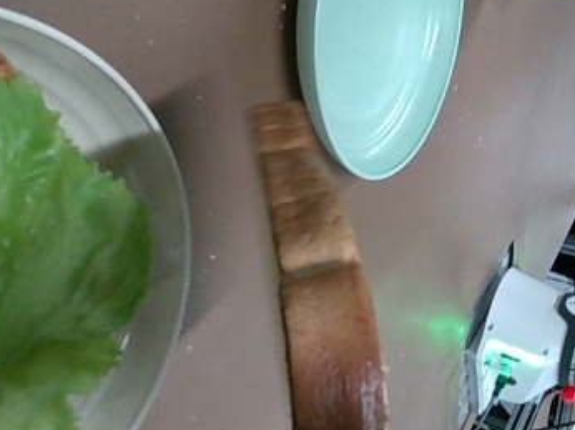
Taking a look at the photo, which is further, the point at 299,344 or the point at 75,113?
the point at 75,113

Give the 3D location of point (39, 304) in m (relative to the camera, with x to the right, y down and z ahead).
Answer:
(-0.086, 0.031, 0.239)

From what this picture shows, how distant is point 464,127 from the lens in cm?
63.2

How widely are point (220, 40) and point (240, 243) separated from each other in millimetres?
112

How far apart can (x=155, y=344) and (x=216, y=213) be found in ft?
0.25

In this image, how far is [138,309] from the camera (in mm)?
288

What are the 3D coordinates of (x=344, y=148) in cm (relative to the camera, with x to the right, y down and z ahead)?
(3.7, -4.2, 41.2)

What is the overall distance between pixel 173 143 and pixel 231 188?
52mm

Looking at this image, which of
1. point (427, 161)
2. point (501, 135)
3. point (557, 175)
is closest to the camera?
point (427, 161)

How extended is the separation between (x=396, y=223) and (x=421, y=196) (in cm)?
5.1

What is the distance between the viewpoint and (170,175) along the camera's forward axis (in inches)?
11.02

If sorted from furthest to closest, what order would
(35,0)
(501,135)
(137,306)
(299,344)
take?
1. (501,135)
2. (137,306)
3. (35,0)
4. (299,344)

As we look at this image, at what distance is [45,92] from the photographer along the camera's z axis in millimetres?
232

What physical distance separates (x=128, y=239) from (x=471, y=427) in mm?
869

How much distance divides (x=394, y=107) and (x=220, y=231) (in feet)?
0.60

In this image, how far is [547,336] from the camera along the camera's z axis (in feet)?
2.69

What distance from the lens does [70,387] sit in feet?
0.85

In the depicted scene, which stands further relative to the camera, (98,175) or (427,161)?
(427,161)

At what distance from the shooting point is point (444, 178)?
615 millimetres

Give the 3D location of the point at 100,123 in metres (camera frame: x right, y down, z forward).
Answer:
(-0.068, -0.034, 0.253)

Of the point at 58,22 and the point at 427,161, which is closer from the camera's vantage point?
the point at 58,22

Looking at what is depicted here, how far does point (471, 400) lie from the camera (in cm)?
92.7

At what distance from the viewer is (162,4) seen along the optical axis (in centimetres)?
28.3
